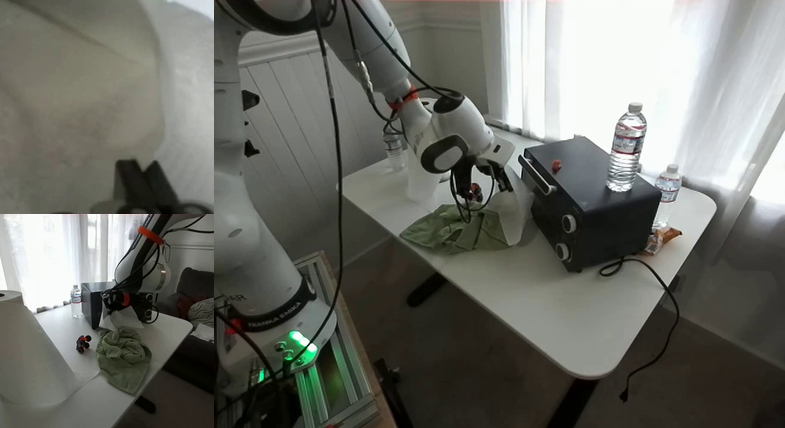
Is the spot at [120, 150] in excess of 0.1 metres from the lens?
yes

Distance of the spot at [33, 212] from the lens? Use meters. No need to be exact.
0.17 metres

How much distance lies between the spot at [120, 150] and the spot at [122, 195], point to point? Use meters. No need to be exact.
0.03 metres

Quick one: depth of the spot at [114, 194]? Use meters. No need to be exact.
0.17 metres

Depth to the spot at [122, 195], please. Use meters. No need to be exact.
0.15 metres

